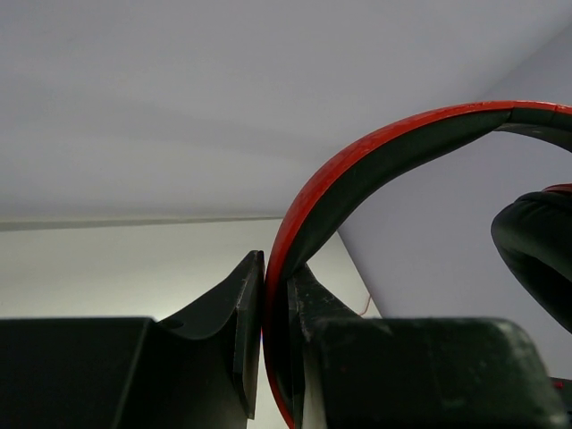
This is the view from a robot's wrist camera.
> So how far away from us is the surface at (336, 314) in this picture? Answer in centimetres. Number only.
8.0
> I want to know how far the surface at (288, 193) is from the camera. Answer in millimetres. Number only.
911
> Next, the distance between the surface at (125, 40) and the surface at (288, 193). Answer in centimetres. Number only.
56.9
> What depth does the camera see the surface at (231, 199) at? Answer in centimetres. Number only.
81.7
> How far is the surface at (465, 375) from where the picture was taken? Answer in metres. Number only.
0.030
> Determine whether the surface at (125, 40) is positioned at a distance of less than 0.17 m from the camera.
no
